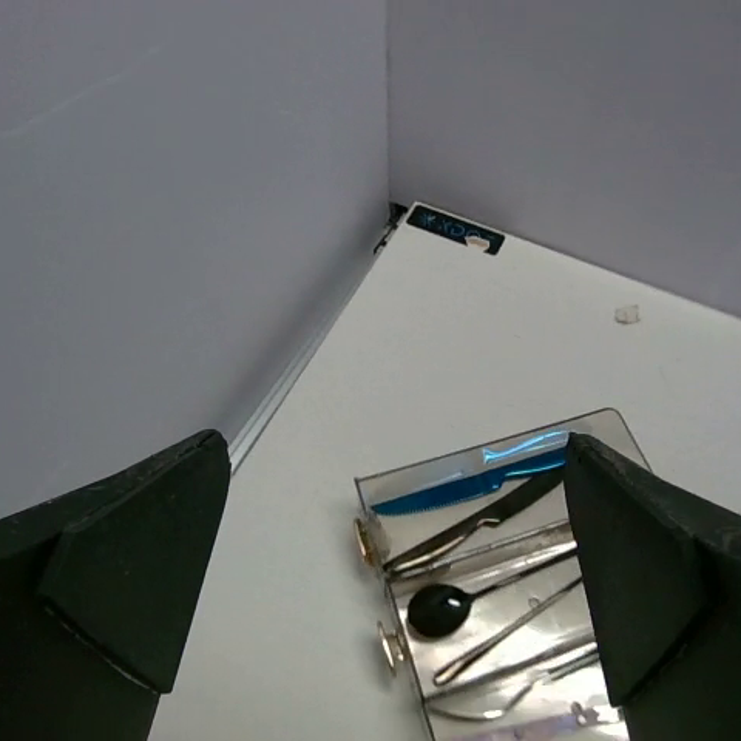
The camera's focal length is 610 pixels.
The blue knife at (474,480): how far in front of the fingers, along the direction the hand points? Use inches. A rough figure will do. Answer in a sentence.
Looking down the gripper's axis, the fingertips are behind the blue knife at (474,480) by 7 inches.
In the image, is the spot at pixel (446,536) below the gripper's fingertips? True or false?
True.
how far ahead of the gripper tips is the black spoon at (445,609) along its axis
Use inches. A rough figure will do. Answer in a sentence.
The approach depth from the fingertips to the black spoon at (445,609) is about 3 inches.
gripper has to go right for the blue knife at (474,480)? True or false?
true
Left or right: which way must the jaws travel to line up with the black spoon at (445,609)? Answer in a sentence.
Relative to my fingers, the black spoon at (445,609) is on my right.
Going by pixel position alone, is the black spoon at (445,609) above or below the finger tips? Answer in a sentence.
The black spoon at (445,609) appears below the finger tips in the picture.
